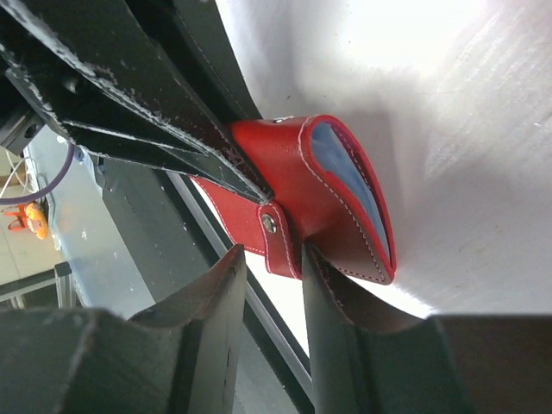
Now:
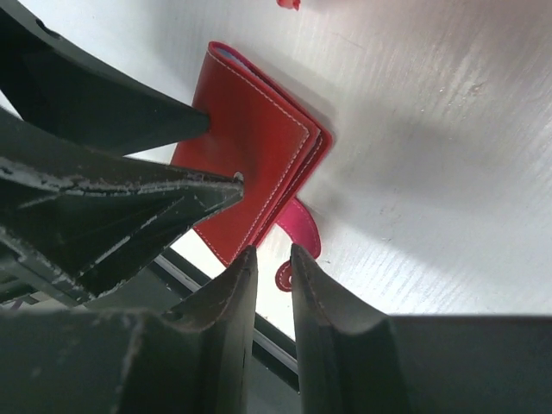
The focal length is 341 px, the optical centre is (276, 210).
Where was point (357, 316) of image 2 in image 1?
on the gripper
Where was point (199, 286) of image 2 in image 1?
[213, 240]
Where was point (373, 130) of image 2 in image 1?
[482, 138]
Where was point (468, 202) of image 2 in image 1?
out of view
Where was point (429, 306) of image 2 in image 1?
hidden
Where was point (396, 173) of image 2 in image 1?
[490, 207]
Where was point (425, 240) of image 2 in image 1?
[494, 304]
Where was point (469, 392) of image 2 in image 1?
on the gripper
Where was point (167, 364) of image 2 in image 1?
on the gripper
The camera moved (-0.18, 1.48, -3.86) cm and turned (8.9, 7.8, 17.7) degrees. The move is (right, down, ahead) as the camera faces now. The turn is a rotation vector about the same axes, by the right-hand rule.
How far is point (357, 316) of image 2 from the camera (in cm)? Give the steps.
In image 1: it moves with the camera, so can't triangulate
Depth by eye ≈ 7.3 cm
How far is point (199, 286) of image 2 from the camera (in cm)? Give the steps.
In image 1: (213, 240)
Lens distortion: small
Without the rotation = (213, 240) rotated by (-8.9, -7.8, -17.7) degrees = (183, 322)
Disparity in y = 322 − 286 = 36 px
Pixels from centre = 322 − 210 = 112 px
Depth = (focal length × move down − pixels from centre × move ahead) / disparity = (341 × 1.48 − 112 × (-3.86)) / 36 = (504.68 − (-432.32)) / 36 = 937 / 36 = 26.0 cm
